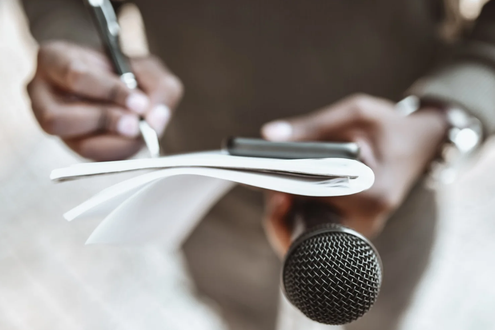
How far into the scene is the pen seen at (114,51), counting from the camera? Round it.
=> About 0.45 meters from the camera.
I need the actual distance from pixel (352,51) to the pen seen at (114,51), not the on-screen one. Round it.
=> I'd say 0.19 meters.
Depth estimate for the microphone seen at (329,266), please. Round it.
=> Approximately 0.30 meters.
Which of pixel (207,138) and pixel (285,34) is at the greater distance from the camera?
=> Pixel (207,138), I'd say.
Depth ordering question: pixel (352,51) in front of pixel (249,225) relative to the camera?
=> Yes.
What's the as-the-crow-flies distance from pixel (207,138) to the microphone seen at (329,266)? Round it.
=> I'd say 0.32 meters.
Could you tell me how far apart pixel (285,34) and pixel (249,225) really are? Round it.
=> I'd say 0.20 meters.
